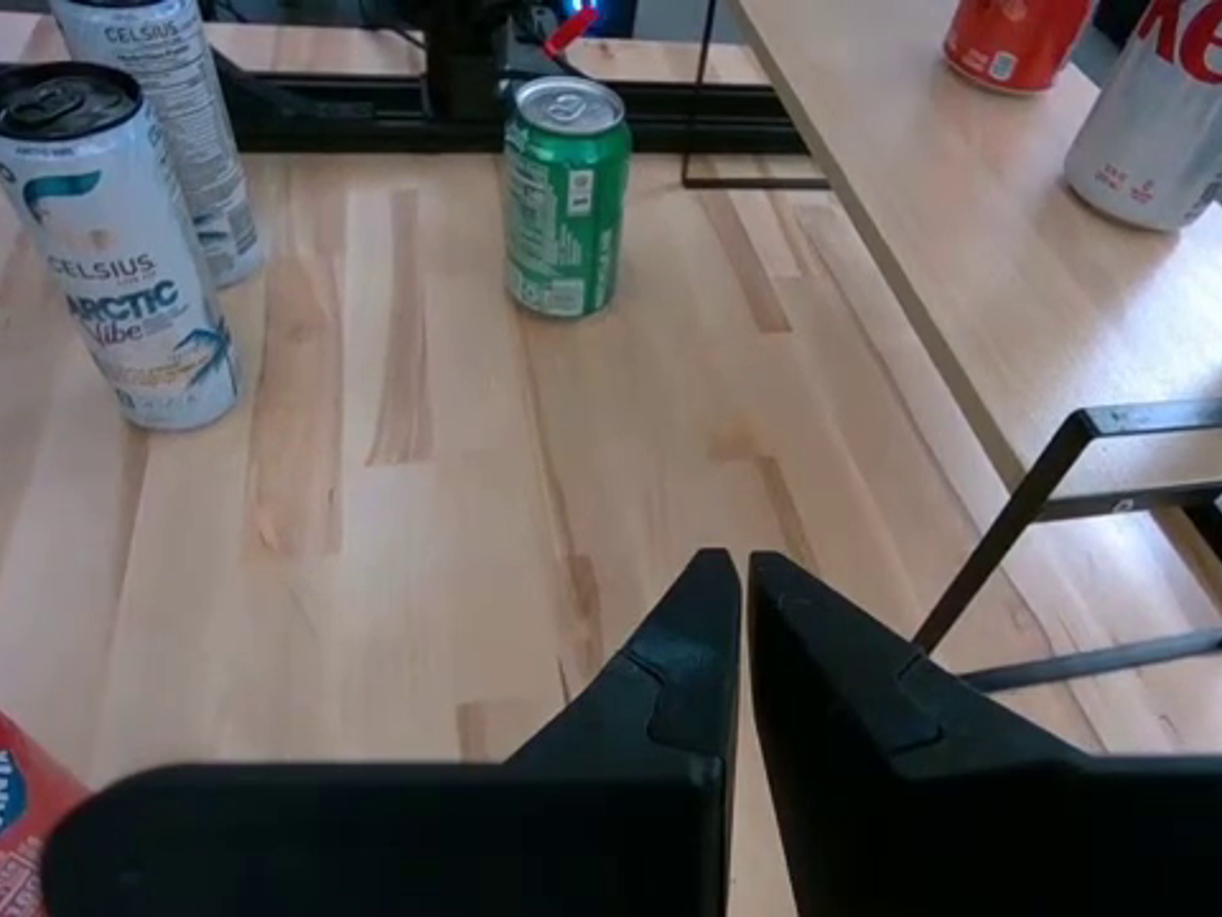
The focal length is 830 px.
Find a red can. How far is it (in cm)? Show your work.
Position in the image: (1009, 39)
Edge pixels: (945, 47), (1073, 47)
Apparent span = 1073 - 945 = 128 px
Physical span ~ 6.5 cm
Depth = focal length * physical span / apparent span = 830 * 6.5 / 128 = 42.1 cm
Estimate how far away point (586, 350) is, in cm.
48.0
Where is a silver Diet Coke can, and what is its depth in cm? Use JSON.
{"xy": [1220, 54], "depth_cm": 31.0}
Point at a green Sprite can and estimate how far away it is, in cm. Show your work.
Position in the image: (568, 143)
Edge pixels: (562, 317), (571, 78)
Apparent span = sqrt((571 - 562)**2 + (317 - 78)**2) = 239 px
Physical span ~ 12.7 cm
Depth = focal length * physical span / apparent span = 830 * 12.7 / 239 = 44.1 cm
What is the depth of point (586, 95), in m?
0.422
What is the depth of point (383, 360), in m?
0.451
